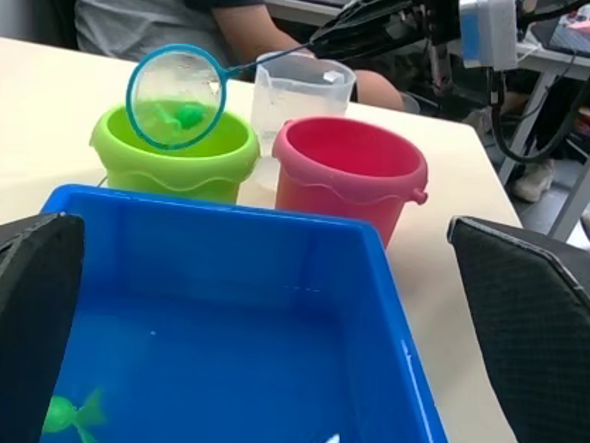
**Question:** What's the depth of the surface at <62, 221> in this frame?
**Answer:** ~8.6 cm

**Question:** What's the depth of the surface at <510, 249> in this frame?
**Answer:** ~8.5 cm

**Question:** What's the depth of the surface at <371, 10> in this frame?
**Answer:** ~38.4 cm

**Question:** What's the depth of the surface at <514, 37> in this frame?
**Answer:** ~33.1 cm

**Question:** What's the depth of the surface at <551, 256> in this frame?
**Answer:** ~7.9 cm

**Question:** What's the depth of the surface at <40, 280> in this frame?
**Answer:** ~7.3 cm

